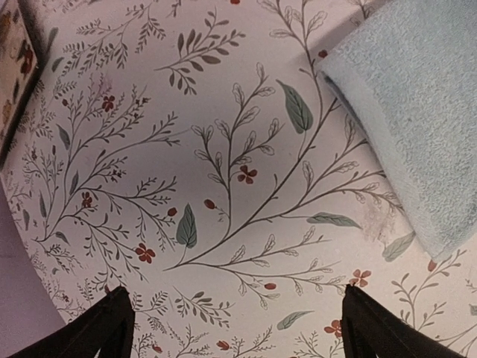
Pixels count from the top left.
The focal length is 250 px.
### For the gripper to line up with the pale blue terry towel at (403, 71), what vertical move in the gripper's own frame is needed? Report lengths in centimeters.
9.1 cm up in the wrist view.

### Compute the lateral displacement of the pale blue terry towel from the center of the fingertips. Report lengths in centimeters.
It's 9.2 cm right.

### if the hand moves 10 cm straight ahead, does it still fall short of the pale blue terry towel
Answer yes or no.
No.

